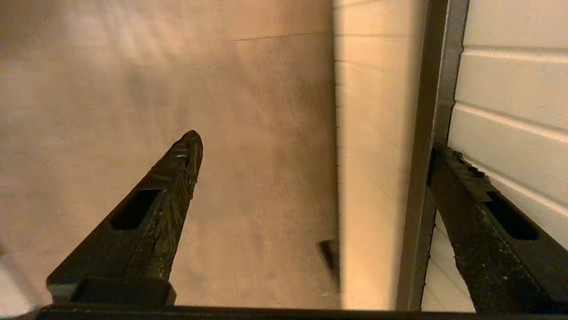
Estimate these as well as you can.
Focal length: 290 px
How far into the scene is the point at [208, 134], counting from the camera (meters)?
0.374
